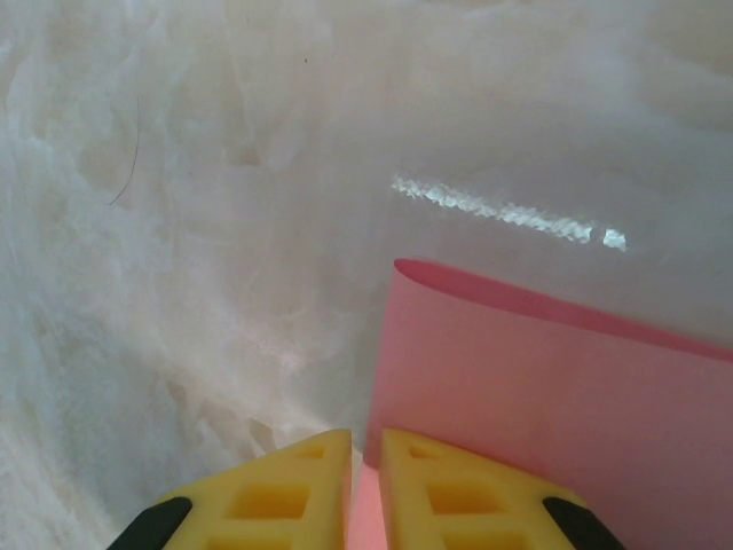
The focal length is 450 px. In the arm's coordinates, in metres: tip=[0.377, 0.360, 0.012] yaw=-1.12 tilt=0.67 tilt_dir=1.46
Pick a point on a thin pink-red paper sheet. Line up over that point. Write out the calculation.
Thin pink-red paper sheet: pixel (609, 406)
Where the gripper would land: (372, 448)
Gap right in the image ≈ 0.044 m
Gap up in the image ≈ 0.019 m
Image right, in the arm's axes = (cos(yaw), sin(yaw)) = (cos(-1.12), sin(-1.12)) = (0.436, -0.900)
Image up, in the arm's axes = (-sin(yaw), cos(yaw)) = (0.900, 0.436)
Move = gap right × image right + gap up × image up = 0.044 × (0.436, -0.900) + 0.019 × (0.900, 0.436) = (0.036, -0.031) m
Goal = tip + move = (0.377, 0.360) + (0.036, -0.031) = (0.413, 0.329) m
Length of the move = √(0.036² + (-0.031)²) = 0.048 m
Lined up already (within 0.02 m)? 0.048 ≥ 0.02, so no
